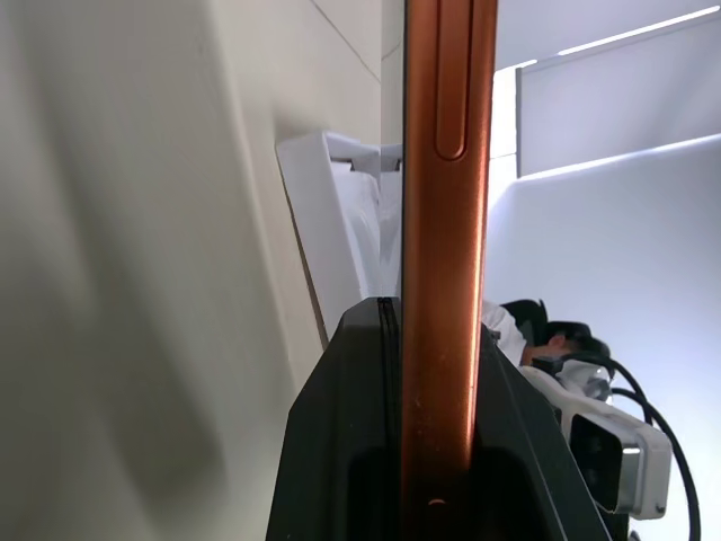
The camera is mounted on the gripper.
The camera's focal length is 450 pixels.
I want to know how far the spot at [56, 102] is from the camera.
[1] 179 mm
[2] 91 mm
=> 2
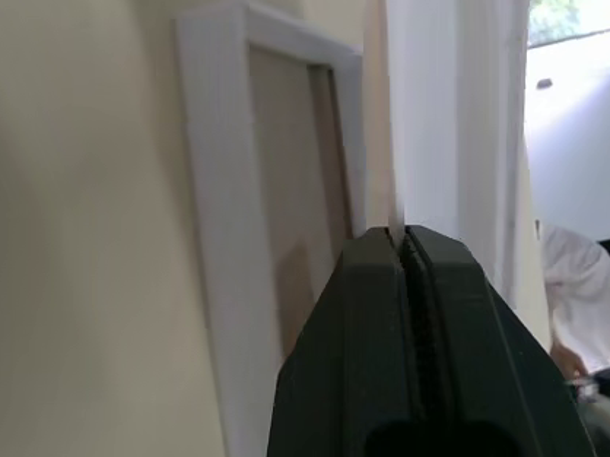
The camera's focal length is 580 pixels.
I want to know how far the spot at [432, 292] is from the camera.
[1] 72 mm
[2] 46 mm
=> 1
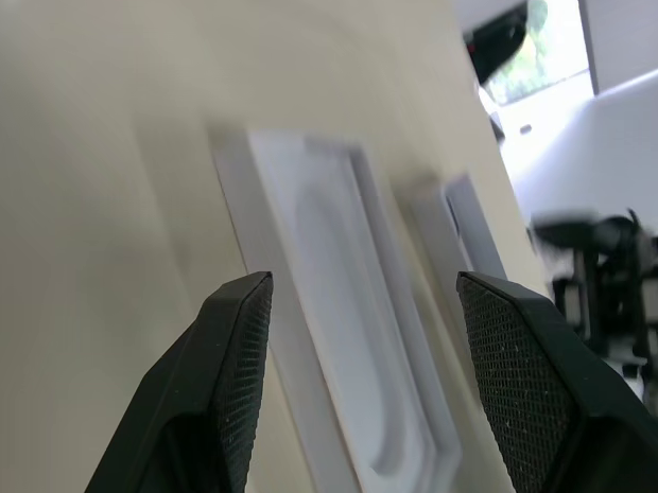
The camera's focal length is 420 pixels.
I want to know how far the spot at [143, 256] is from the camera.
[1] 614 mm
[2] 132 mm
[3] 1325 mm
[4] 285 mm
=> 2
